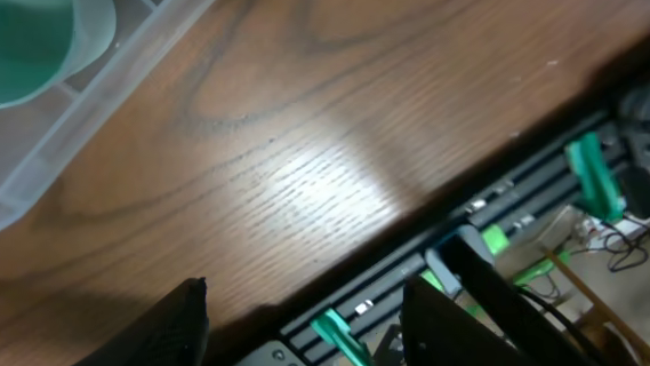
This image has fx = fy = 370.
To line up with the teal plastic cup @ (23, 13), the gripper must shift left.
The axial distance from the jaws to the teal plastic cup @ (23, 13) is 16 cm.
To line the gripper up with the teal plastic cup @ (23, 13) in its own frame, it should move 16 cm left and 6 cm up.
